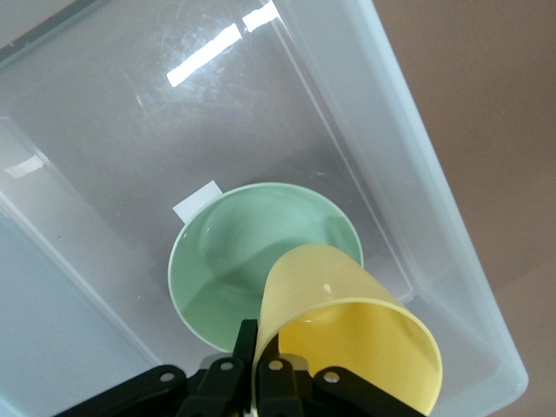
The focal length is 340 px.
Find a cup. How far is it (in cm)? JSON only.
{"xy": [347, 321], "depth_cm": 21.9}
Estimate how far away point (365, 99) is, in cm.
22.1
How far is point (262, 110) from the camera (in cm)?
21.7
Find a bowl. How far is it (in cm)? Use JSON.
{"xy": [251, 252], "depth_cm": 24.4}
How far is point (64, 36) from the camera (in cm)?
19.1
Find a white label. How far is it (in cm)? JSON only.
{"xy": [197, 204], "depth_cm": 23.3}
